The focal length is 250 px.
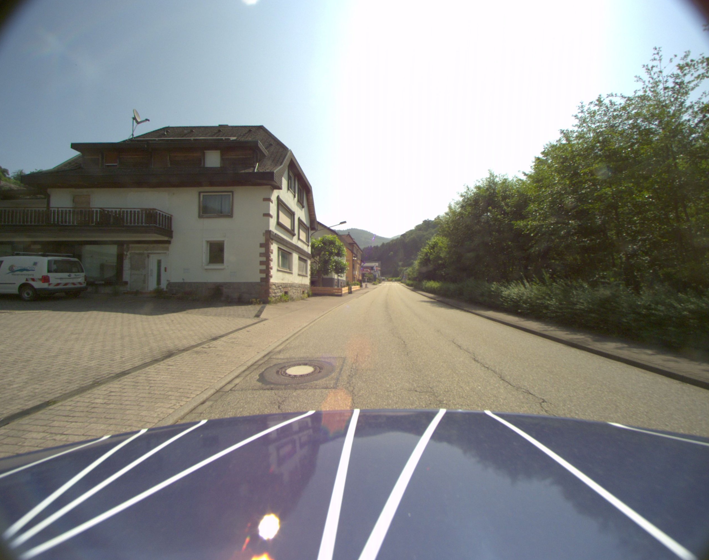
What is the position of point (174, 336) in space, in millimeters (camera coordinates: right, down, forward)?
(-4846, 1533, 6907)

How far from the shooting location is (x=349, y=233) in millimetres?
51671

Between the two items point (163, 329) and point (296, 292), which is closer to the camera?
point (163, 329)

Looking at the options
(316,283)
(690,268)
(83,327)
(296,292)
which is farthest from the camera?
(316,283)

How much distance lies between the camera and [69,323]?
747cm

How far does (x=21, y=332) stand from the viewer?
6230 millimetres

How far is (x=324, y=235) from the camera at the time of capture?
3318 cm

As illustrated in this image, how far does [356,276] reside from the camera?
52553mm

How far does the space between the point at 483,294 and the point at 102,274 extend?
20937 mm

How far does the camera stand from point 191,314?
996cm

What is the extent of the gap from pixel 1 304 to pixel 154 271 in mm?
5138

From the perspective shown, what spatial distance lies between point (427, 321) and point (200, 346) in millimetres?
8427

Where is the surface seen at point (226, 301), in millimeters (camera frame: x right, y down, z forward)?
(-6797, 1165, 13658)

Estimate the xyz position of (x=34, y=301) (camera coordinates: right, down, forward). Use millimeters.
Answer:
(-12941, 887, 10458)

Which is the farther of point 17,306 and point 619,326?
point 17,306

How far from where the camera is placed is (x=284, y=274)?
53.0ft

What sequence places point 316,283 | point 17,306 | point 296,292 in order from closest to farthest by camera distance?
point 17,306 → point 296,292 → point 316,283

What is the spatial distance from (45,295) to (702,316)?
20.4 m

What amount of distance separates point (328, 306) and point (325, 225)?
732 inches

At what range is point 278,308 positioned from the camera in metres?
13.3

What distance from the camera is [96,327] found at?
7.24m

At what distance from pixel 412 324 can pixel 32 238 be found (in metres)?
19.8

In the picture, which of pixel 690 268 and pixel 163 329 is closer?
pixel 163 329
